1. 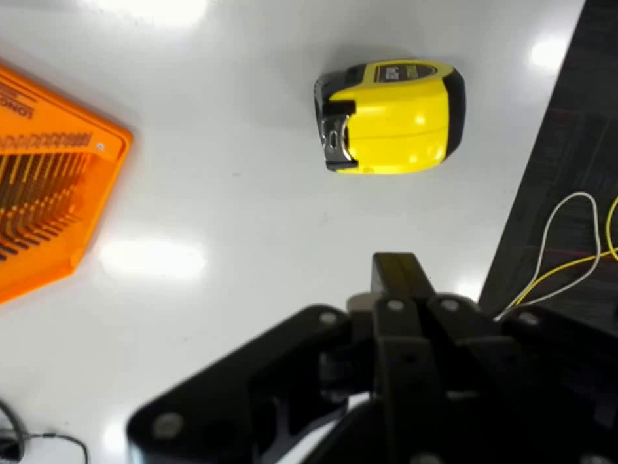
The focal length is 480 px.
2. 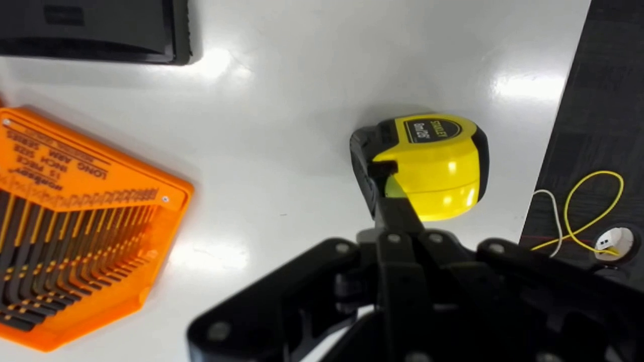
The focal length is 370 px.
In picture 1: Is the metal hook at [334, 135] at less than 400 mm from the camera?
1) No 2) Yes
2
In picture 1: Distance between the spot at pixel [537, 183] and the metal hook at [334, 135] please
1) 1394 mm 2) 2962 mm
1
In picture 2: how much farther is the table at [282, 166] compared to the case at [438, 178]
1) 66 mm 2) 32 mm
1
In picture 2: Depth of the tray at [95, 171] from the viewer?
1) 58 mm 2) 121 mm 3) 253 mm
3
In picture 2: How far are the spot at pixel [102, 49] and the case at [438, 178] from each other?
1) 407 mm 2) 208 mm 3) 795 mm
2
